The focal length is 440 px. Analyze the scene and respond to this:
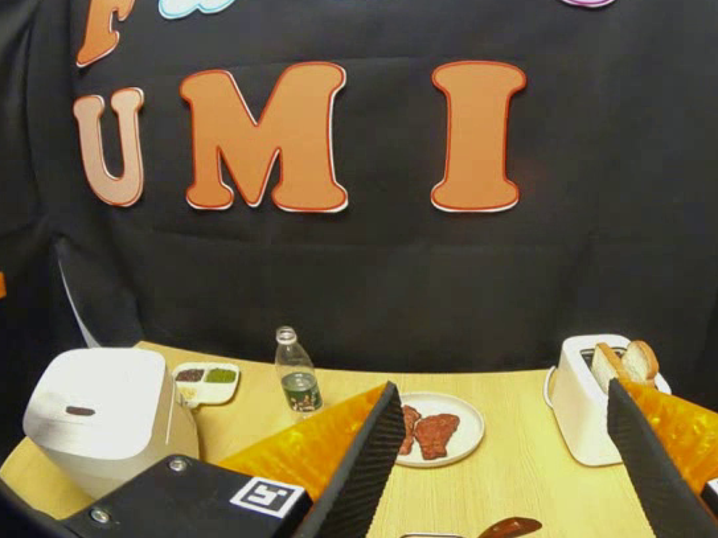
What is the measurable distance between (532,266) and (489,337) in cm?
19.8

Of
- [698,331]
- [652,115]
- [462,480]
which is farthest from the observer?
[698,331]

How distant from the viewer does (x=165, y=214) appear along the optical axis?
896 mm

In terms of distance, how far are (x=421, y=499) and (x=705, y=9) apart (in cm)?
112.7

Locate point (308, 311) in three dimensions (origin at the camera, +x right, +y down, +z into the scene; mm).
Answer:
(-110, 103, 903)

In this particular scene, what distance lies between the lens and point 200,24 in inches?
27.96

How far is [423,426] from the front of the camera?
2.172 ft

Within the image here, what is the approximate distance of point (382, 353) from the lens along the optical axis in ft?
2.979

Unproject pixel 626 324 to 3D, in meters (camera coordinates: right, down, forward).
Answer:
(0.550, 0.156, 0.767)

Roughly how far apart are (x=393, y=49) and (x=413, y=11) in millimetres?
90

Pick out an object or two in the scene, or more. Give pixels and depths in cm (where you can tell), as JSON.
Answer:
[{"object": "white toaster", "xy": [589, 397], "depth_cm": 46.6}, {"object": "small dish", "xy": [209, 377], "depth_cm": 88.1}, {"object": "cooker", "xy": [97, 410]}, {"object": "wooden table", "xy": [546, 508], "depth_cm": 44.4}, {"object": "water bottle", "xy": [295, 373]}]

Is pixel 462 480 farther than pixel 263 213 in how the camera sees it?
No

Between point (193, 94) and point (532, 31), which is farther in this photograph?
point (193, 94)

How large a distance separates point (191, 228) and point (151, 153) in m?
0.207

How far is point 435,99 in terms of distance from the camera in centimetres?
67.8

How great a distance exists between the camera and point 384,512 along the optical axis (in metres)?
0.500

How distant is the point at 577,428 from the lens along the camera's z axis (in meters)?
0.505

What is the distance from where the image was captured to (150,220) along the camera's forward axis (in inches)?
36.02
